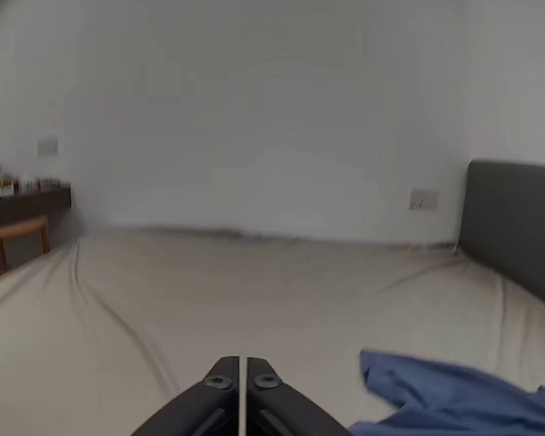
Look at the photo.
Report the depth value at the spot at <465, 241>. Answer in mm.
Estimated at 1383 millimetres.

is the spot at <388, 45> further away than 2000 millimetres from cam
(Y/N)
N

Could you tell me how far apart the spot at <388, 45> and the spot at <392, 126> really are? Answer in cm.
Somewhere around 44.6 centimetres.

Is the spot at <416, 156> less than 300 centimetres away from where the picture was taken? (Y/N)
Y

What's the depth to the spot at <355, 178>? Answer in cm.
Roughly 144.6 centimetres from the viewpoint.

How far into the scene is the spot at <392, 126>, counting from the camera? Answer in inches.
I'd estimate 54.8 inches.

